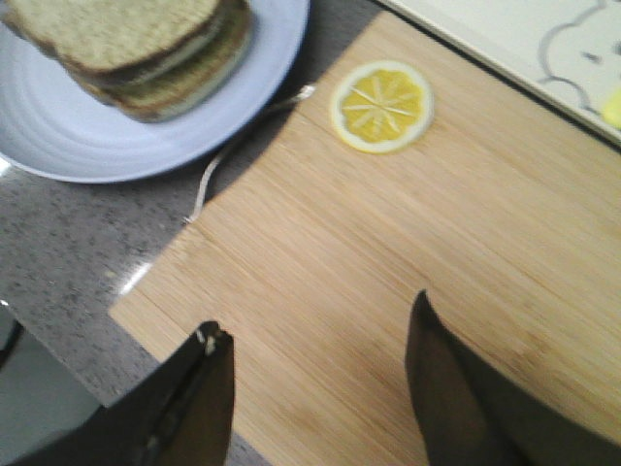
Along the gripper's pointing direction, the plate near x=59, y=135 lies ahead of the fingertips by 21.0 cm.
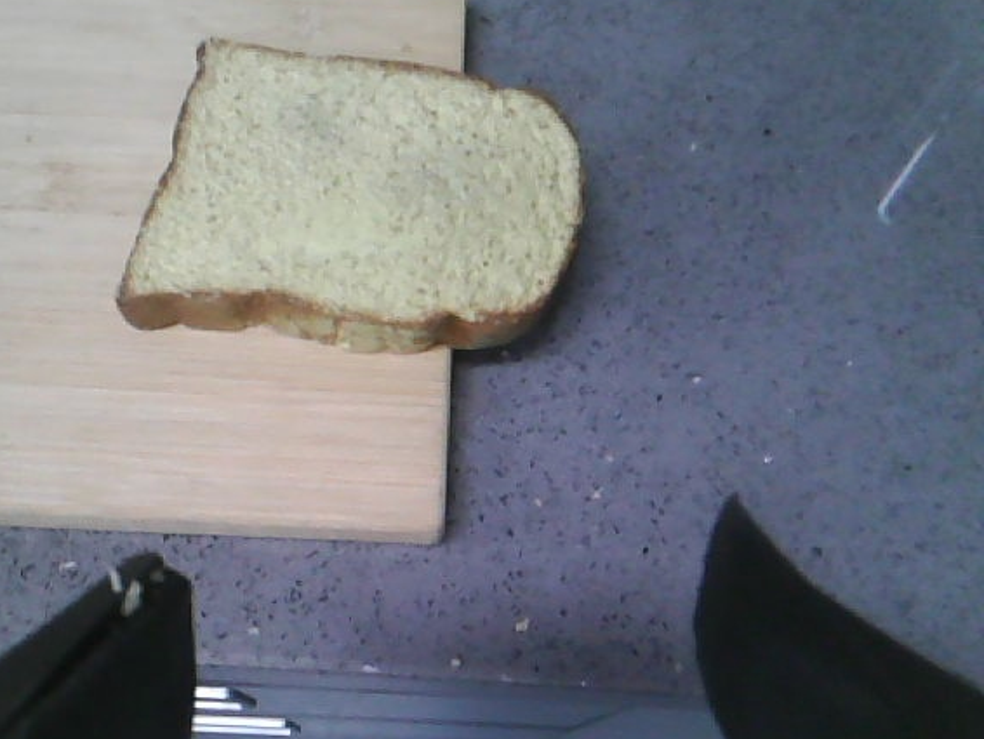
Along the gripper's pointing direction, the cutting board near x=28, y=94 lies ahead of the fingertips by 24.4 cm.
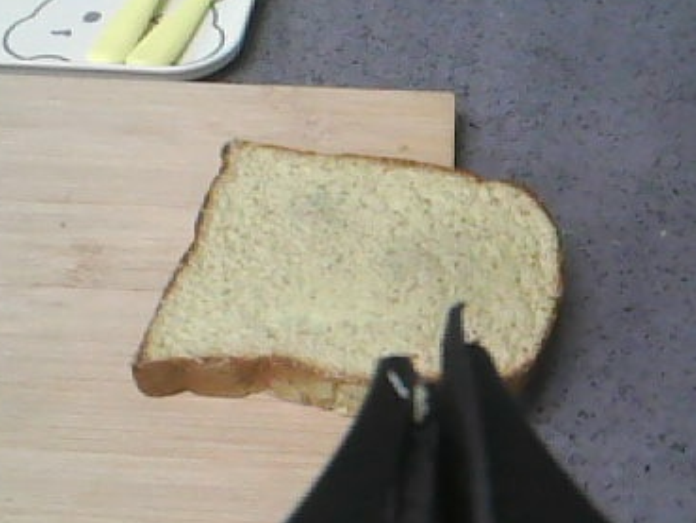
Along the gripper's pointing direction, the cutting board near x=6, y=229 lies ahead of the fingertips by 24.8 cm.
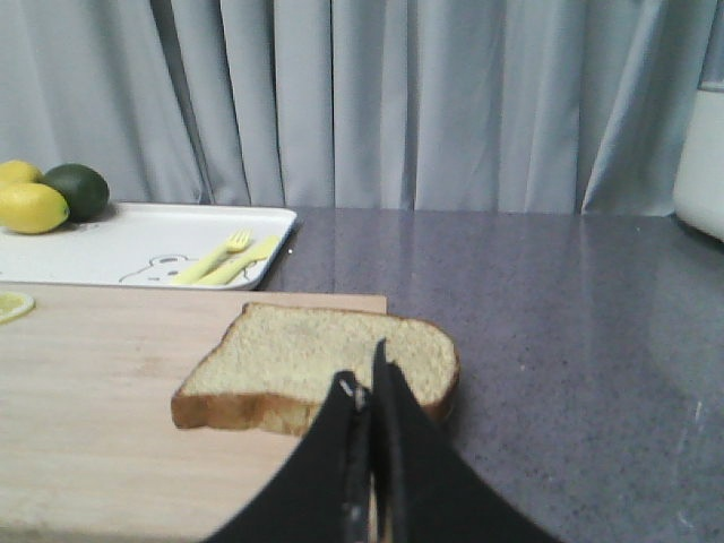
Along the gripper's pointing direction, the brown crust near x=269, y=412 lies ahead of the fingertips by 13.7 cm.
